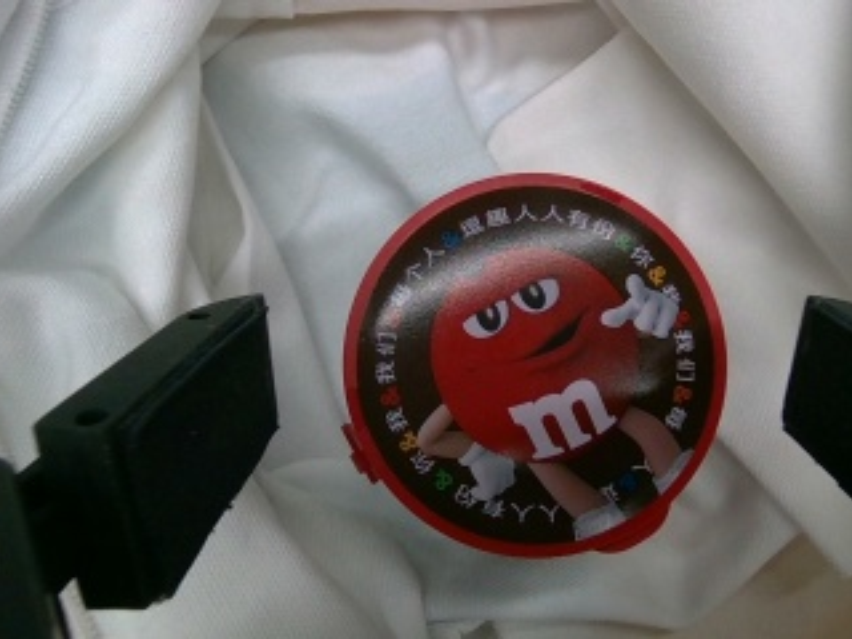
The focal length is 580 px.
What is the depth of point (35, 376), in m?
0.118
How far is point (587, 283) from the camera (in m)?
0.095
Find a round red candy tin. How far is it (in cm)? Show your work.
Location: (533, 344)
Endpoints: (344, 364), (725, 364)
Span in pixels = 725 - 344 = 381 px
Real span ≈ 6.3 cm
Depth = focal length * real span / span in pixels = 580 * 6.3 / 381 = 9.6 cm
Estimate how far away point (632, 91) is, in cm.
17.1
